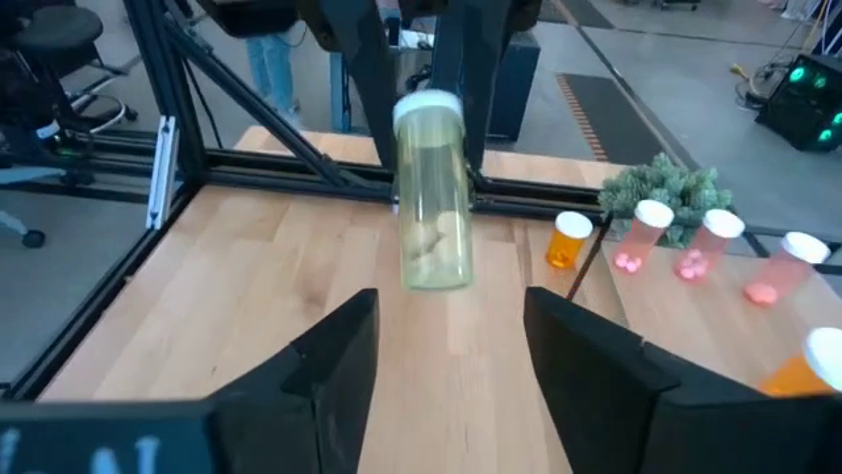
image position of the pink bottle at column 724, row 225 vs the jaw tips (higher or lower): higher
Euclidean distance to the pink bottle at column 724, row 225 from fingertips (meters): 0.314
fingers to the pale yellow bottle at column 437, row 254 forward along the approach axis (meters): 0.023
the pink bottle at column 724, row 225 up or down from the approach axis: down
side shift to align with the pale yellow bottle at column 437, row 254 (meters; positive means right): -0.006
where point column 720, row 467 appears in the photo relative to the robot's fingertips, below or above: below
